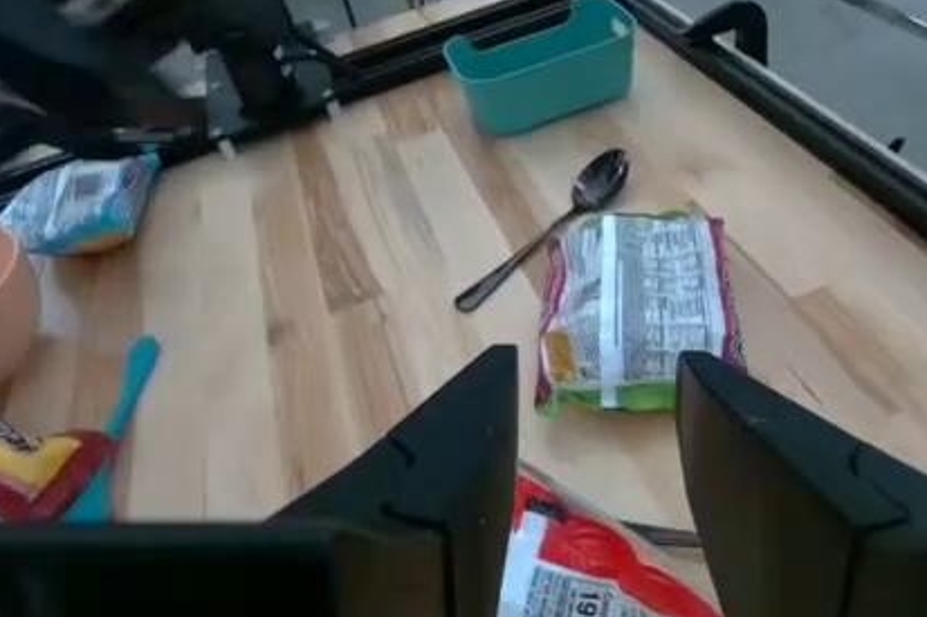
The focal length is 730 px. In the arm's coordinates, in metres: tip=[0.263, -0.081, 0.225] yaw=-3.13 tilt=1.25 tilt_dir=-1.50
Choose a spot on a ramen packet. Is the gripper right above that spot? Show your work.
Ramen packet: at (638, 286)
Going straight down, the gripper lands: below the image
Error right in the image: about 0.013 m
Error up in the image: about 0.222 m
Image right, in the arm's axes = (cos(yaw), sin(yaw)) = (cos(-3.13), sin(-3.13)) = (-1.000, -0.012)
Image up, in the arm's axes = (-sin(yaw), cos(yaw)) = (0.012, -1.000)
Move = error right * image right + error up * image up = 0.013 * (-1.000, -0.012) + 0.222 * (0.012, -1.000) = (-0.010, -0.222) m
Goal = tip + move = (0.263, -0.081) + (-0.010, -0.222) = (0.253, -0.303) m
Length of the move = sqrt((-0.010)^2 + (-0.222)^2) = 0.222 m
Lined up (within 0.02 m)? 0.222 >= 0.02, so no
